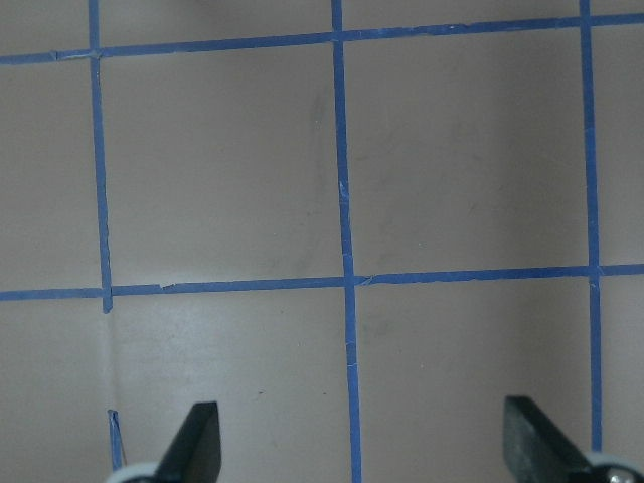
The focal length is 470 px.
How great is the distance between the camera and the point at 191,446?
117 mm

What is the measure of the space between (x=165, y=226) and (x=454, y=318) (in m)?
0.302

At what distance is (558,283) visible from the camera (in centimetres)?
45.4

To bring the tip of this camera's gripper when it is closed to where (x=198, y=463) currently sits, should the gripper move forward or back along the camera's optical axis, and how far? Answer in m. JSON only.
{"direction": "back", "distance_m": 0.040}

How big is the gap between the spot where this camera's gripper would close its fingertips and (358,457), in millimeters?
350

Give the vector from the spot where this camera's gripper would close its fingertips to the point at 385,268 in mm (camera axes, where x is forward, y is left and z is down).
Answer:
(301, -46, -30)

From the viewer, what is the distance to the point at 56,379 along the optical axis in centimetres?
47.8

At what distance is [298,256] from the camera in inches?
18.26

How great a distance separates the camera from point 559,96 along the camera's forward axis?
0.447 metres

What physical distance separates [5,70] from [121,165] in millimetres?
154

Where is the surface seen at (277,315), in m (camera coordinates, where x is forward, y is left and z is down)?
(0.467, 0.051, 0.077)

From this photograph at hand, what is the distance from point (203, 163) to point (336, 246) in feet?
0.511

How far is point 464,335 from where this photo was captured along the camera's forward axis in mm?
460

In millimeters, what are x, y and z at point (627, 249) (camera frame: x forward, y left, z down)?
(450, -291, 10)

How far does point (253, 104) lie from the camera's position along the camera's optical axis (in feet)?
1.507

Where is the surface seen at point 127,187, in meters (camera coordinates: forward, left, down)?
(0.467, 0.202, -0.051)

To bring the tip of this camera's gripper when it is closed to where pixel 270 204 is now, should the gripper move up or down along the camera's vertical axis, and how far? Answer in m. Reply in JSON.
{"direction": "up", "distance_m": 0.093}

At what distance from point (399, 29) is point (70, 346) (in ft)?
1.504

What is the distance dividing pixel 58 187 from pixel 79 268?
84 mm

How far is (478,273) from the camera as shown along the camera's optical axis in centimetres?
45.7

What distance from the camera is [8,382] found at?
1.575ft

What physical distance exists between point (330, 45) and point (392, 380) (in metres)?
0.337
